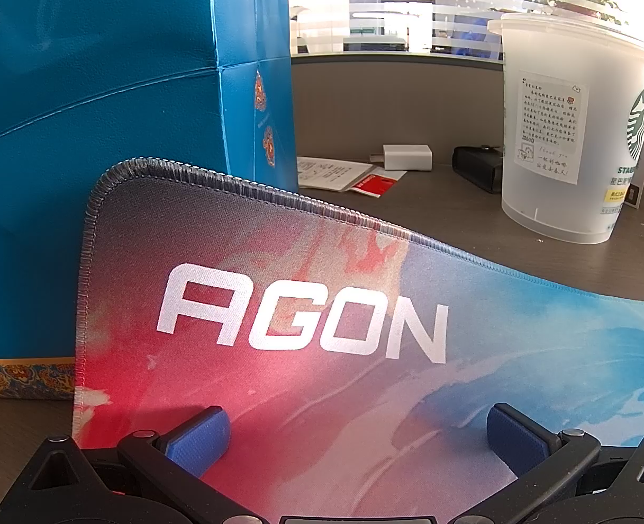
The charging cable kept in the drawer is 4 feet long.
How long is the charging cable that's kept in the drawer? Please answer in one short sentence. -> The charging cable in the drawer is 4 feet long.
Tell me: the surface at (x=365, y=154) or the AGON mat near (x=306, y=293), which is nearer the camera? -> AGON mat near (x=306, y=293)
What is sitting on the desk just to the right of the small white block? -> A small black object is just to the right of the white block.
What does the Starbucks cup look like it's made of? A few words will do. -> Translucent plastic
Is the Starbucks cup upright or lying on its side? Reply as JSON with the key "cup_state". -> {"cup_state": "upright"}
